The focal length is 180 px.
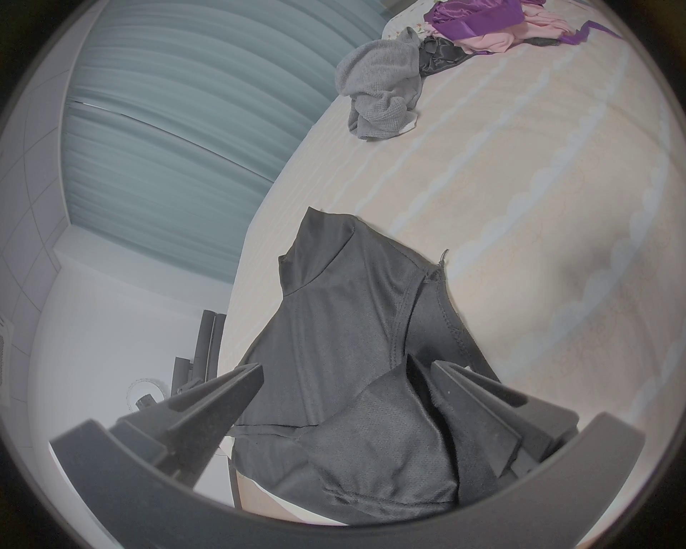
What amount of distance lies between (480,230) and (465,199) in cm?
3.3

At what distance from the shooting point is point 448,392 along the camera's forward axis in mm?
72

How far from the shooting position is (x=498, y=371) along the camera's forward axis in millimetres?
83

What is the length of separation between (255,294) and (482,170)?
1.859ft

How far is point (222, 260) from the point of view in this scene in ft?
6.707

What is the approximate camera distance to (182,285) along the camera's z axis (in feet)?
6.181

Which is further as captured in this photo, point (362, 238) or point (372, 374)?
point (362, 238)

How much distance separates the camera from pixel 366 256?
18.5cm

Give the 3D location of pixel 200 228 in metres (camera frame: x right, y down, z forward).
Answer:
(-1.486, -0.477, 1.620)

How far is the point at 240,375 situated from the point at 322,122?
40.20 inches

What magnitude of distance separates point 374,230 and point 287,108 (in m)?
1.395

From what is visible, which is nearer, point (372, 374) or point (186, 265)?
point (372, 374)

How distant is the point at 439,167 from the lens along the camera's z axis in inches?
6.33

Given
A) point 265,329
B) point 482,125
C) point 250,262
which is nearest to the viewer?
point 482,125

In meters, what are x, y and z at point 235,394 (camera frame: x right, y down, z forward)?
(-0.046, 0.051, 0.064)

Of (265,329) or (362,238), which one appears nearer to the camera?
(362,238)

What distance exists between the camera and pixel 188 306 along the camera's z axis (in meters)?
1.861

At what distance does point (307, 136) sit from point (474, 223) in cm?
108.0

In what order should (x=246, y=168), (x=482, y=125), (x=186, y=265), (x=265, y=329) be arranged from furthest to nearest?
1. (x=186, y=265)
2. (x=246, y=168)
3. (x=265, y=329)
4. (x=482, y=125)

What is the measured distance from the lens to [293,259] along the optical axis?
318 millimetres

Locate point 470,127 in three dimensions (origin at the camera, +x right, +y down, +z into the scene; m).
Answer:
(0.136, -0.157, 0.139)

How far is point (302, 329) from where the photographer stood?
0.247 m

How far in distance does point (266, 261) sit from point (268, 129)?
117.0cm
